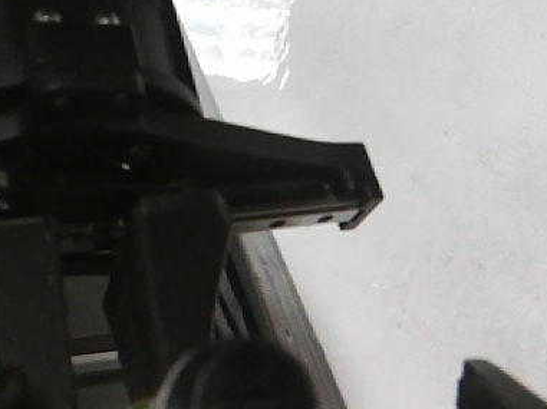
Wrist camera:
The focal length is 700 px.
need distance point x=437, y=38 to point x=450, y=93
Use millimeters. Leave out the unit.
48
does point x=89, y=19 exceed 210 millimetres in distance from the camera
Nope.
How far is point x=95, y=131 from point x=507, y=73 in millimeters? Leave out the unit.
276
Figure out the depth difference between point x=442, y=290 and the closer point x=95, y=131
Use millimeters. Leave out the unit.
173
